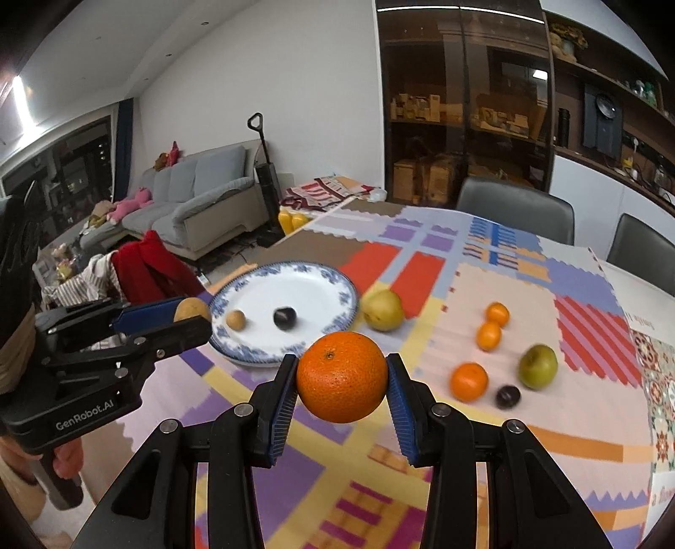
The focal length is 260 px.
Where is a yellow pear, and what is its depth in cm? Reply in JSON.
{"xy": [382, 309], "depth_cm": 28.9}
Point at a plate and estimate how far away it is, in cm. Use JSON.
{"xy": [312, 292], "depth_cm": 37.9}
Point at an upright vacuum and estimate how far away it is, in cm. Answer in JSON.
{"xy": [266, 169], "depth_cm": 173.2}
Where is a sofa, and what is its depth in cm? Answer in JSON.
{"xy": [198, 199], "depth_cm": 153.0}
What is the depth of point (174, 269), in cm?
48.7
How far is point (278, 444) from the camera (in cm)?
7.1
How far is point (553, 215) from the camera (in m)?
0.512
